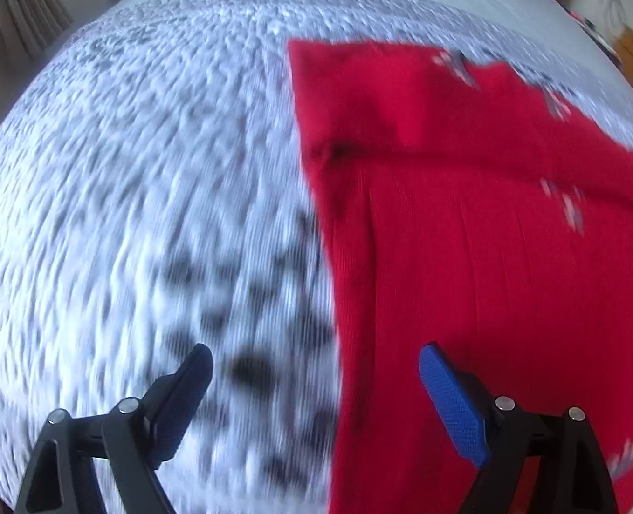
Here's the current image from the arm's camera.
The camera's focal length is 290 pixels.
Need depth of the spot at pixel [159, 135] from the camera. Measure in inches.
Approximately 7.0 in.
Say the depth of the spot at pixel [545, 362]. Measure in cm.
It's roughly 12.3 cm from the lens.
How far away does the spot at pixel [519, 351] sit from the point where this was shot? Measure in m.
Roughly 0.127 m.
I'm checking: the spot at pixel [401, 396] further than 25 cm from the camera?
no
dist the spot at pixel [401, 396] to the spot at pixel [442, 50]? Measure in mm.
About 352 mm.
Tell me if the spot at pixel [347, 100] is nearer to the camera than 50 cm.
yes
